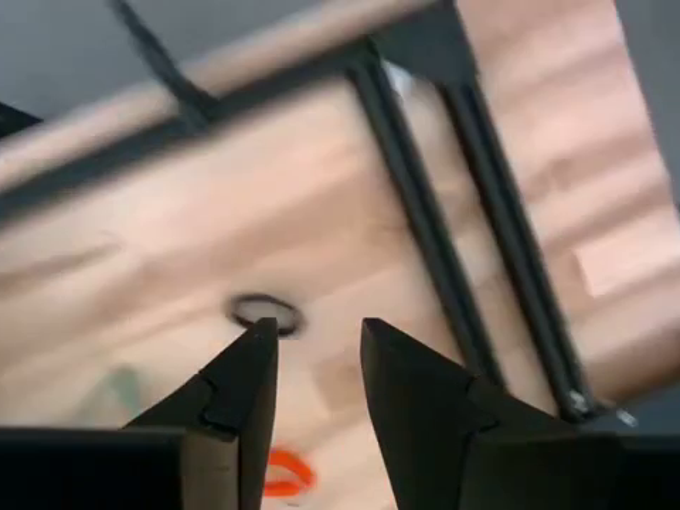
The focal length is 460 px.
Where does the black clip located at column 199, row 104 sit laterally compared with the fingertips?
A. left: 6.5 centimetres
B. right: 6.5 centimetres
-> A
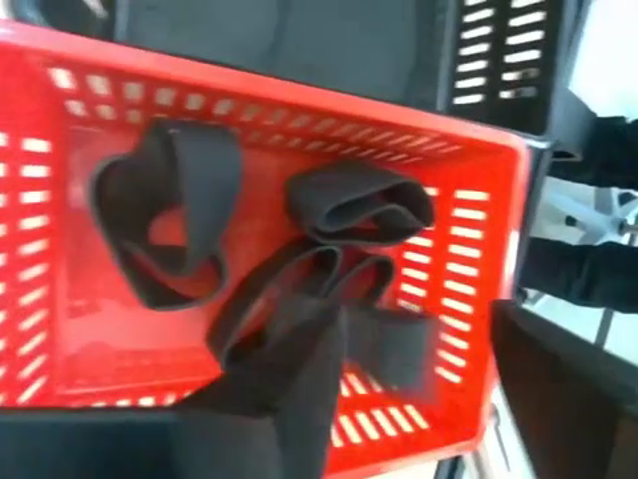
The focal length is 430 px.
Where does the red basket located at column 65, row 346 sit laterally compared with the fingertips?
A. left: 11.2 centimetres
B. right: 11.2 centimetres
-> A
